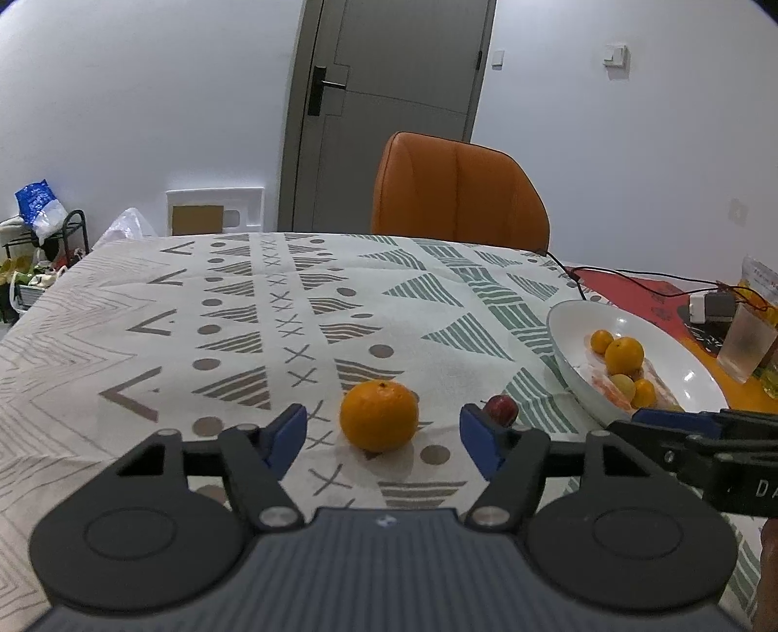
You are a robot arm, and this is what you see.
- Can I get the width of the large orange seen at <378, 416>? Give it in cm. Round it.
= 4
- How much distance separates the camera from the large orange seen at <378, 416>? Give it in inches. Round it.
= 7
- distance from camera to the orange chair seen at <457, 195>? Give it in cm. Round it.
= 78
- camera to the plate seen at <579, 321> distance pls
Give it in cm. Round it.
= 31
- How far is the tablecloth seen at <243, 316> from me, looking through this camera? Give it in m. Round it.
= 0.27
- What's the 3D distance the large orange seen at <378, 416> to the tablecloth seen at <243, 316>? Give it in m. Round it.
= 0.15
